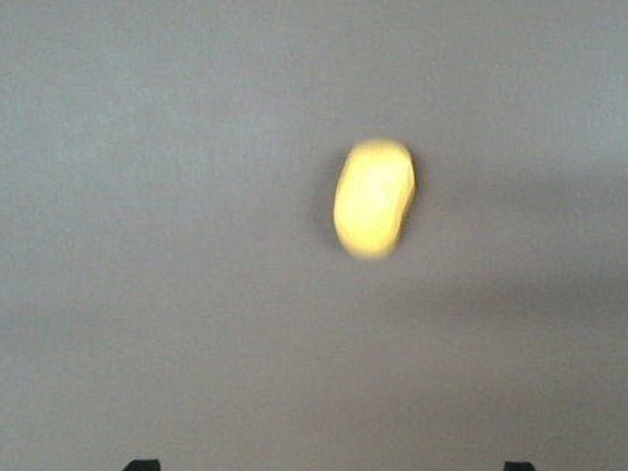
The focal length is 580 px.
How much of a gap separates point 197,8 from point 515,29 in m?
0.263

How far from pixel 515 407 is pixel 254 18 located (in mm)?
413

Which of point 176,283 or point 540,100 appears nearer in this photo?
point 540,100

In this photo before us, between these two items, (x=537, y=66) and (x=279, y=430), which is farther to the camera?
(x=279, y=430)

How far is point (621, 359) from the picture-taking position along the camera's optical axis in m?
0.498

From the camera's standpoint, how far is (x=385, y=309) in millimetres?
516

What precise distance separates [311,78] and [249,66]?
52 mm

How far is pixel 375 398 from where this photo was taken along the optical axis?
527 mm

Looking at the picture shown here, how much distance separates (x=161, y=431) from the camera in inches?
21.75

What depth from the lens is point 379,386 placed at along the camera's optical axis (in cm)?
52.5

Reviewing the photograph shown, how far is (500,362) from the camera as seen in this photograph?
0.510 metres

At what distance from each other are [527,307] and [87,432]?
1.414 feet

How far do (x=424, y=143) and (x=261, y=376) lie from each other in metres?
0.257

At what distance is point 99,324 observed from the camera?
1.791 ft

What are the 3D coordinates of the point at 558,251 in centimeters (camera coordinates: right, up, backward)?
(21.7, -1.4, -49.3)

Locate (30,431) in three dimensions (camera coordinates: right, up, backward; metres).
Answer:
(-0.271, -0.189, -0.567)

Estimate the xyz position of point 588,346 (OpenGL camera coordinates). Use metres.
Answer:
(0.251, -0.101, -0.500)

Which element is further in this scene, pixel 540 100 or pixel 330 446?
pixel 330 446

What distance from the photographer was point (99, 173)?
52.8cm

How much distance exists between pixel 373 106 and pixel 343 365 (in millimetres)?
232

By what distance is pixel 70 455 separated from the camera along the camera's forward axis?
1.855 feet
